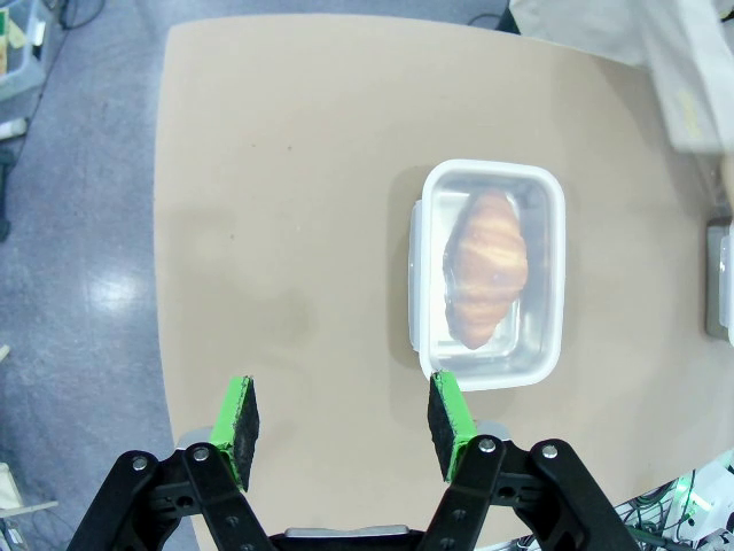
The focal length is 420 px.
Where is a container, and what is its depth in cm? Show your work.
Position in the image: (521, 352)
Edges: (486, 161), (486, 388)
Size in the image = 388 − 161 = 227 px
Physical size ≈ 21.3 cm
Depth = focal length × physical size / size in the image = 420 × 21.3 / 227 = 39.4 cm
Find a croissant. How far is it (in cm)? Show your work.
Position in the image: (485, 261)
Edges: (482, 194), (489, 339)
Size in the image = √((489 − 482)² + (339 − 194)²) = 145 px
Physical size ≈ 13.6 cm
Depth = focal length × physical size / size in the image = 420 × 13.6 / 145 = 39.4 cm
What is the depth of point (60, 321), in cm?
113.0
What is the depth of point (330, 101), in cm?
36.1
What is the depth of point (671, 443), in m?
0.458
